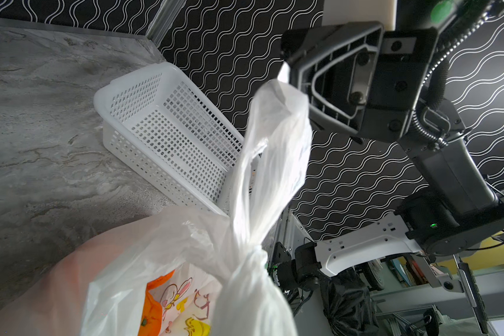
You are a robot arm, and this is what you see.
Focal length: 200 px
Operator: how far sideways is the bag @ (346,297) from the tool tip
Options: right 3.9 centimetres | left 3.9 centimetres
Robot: right 3.9 centimetres
